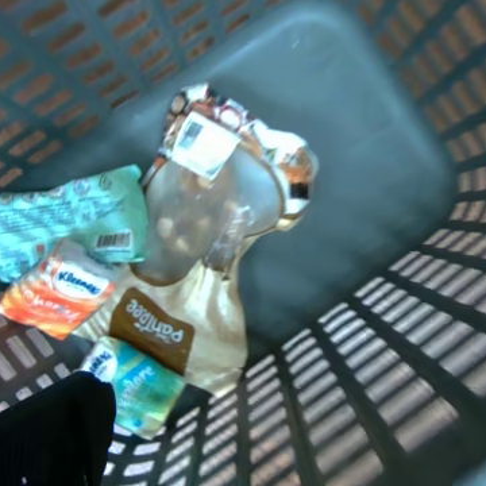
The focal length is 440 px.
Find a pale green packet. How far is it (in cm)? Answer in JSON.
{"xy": [92, 211], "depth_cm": 33.5}
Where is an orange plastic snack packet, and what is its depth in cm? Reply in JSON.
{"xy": [65, 288], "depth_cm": 30.7}
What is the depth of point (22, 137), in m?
0.296
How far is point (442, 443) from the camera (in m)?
0.161
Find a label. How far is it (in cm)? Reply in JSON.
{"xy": [143, 326], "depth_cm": 33.6}
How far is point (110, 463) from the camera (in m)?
0.305
